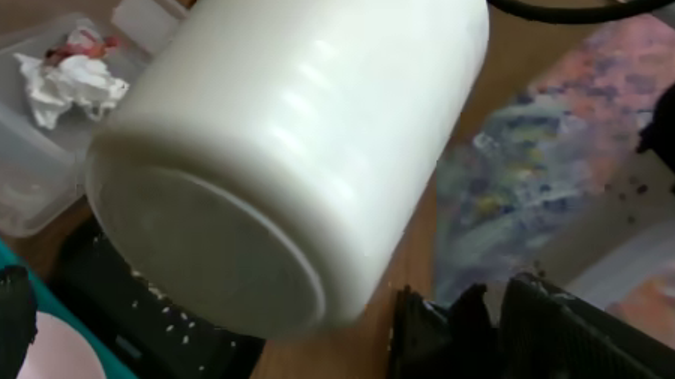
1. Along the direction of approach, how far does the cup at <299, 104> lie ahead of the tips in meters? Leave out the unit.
0.006
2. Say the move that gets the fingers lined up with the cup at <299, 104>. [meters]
right: 0.006, up: 0.038
